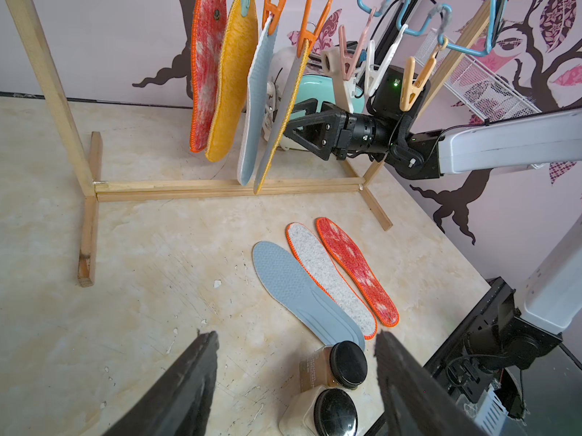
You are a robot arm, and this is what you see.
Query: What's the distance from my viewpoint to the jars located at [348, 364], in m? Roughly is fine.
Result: 0.28 m
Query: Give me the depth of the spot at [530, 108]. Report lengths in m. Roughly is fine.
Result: 0.59 m
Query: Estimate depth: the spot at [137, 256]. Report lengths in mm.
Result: 360 mm
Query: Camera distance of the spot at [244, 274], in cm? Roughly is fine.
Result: 41 cm
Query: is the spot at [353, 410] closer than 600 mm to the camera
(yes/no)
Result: yes
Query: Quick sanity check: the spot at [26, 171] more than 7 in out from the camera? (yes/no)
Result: yes
